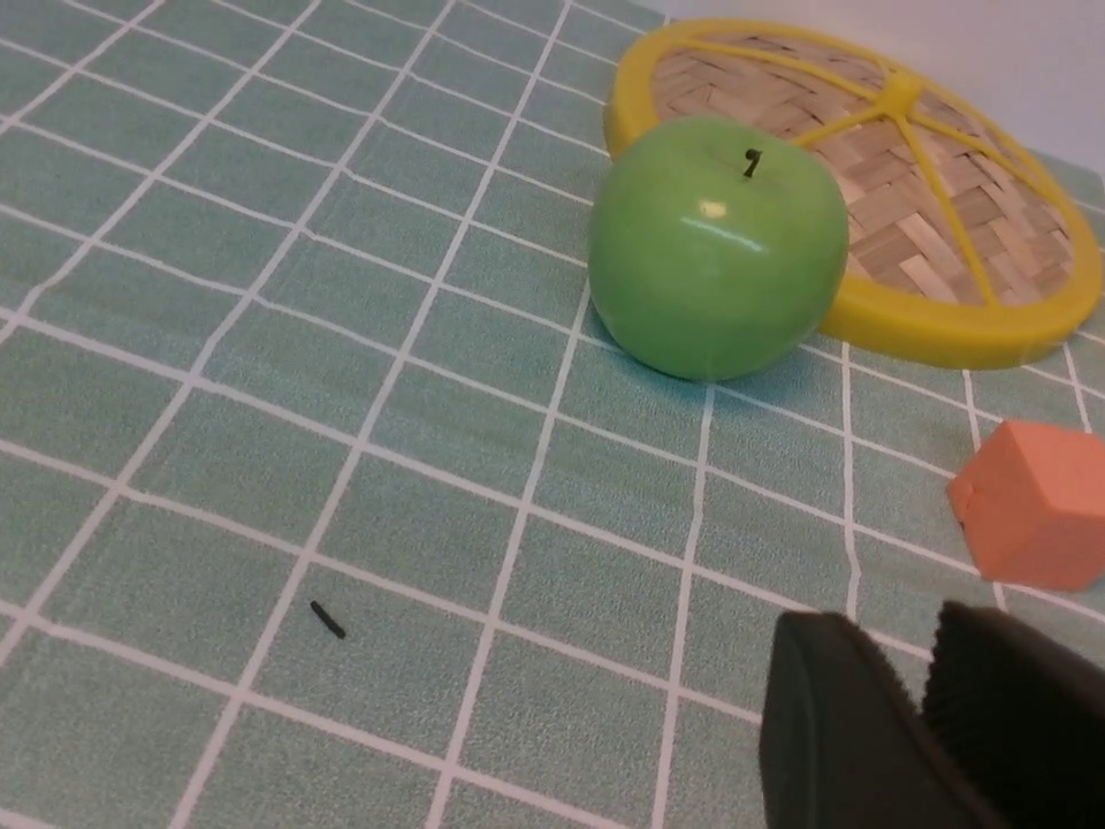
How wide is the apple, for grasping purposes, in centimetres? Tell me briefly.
Approximately 7.6 centimeters.
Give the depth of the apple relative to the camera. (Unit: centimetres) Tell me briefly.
Looks like 29.0 centimeters.
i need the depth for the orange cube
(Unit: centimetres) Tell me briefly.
The depth is 29.3 centimeters.
